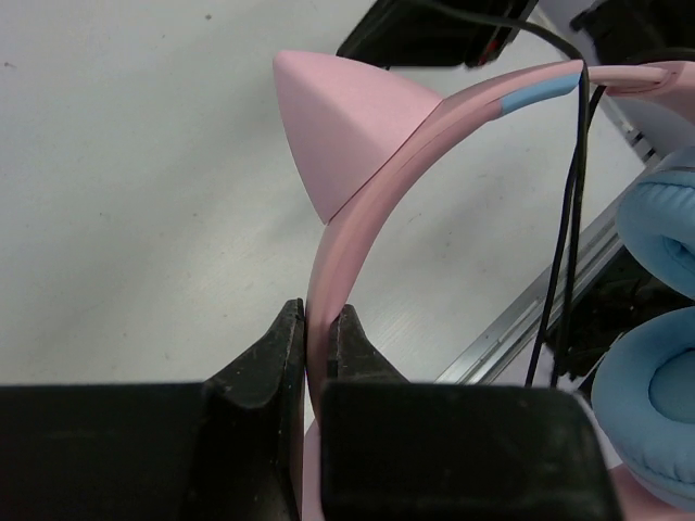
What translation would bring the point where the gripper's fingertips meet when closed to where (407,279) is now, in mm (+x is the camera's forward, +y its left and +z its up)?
(338, -84, 0)

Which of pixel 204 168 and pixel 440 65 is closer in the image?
pixel 440 65

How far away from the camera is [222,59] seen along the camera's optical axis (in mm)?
475

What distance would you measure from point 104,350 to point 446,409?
0.438 m

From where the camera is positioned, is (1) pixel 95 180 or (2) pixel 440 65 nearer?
(2) pixel 440 65

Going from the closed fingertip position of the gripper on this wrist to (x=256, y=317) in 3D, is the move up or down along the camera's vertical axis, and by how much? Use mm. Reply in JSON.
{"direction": "down", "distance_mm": 38}

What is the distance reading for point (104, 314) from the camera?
1.328 ft

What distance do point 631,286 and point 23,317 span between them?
24.98 inches

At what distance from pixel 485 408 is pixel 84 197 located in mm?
471

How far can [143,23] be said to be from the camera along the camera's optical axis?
1.505 ft

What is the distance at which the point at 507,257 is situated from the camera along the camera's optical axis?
1.724 feet

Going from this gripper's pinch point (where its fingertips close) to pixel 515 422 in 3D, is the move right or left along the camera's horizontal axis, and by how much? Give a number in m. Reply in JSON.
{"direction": "right", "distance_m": 0.019}

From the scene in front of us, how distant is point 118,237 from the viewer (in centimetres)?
41.9

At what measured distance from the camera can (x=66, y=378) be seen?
0.389 m

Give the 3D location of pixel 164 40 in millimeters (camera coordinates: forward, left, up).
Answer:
(462, 191, 245)

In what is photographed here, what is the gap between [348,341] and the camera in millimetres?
104

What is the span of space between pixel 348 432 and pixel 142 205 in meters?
0.449

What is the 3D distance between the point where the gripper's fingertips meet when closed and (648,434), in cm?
12.4

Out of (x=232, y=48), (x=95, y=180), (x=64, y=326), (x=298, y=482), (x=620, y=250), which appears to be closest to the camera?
(x=298, y=482)

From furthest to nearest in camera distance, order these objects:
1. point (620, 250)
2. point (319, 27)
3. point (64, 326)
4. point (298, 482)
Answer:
1. point (620, 250)
2. point (319, 27)
3. point (64, 326)
4. point (298, 482)

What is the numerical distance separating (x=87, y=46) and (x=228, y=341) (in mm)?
342

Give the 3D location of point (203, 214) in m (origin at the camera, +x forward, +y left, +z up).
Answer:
(0.443, 0.141, 0.052)

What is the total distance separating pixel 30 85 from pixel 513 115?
0.558 m

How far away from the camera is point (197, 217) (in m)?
0.441

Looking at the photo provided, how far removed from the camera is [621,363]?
0.559 feet

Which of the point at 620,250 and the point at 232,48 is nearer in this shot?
the point at 232,48

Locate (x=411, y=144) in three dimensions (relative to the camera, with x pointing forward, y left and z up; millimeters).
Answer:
(109, -18, 31)
